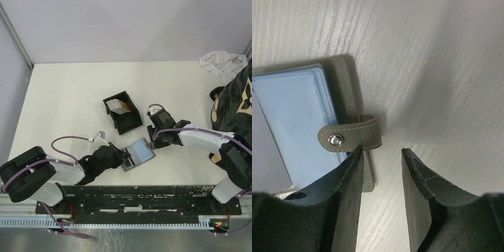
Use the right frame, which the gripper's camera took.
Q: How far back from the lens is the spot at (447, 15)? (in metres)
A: 0.126 m
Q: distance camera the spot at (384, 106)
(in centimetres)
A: 15.4 cm
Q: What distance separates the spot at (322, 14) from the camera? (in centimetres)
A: 13.8 cm
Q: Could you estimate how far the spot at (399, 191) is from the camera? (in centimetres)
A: 18.0 cm
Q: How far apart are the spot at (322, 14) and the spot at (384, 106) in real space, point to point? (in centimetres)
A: 6.9 cm
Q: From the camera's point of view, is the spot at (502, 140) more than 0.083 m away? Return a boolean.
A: True
